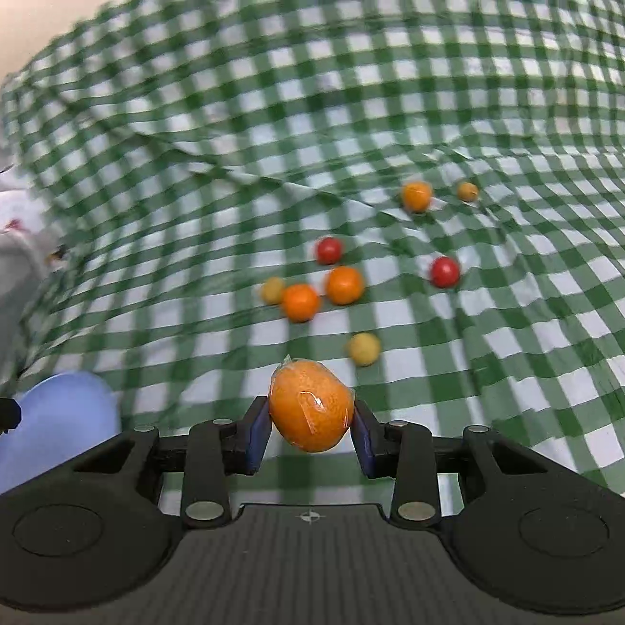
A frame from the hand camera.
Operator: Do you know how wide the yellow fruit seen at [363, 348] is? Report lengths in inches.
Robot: Approx. 1.1 inches.
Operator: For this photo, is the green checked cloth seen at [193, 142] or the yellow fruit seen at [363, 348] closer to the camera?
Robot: The yellow fruit.
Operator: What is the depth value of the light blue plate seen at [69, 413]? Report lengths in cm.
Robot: Approx. 30.8 centimeters.
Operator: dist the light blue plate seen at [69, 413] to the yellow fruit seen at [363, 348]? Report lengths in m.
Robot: Approx. 0.306 meters.
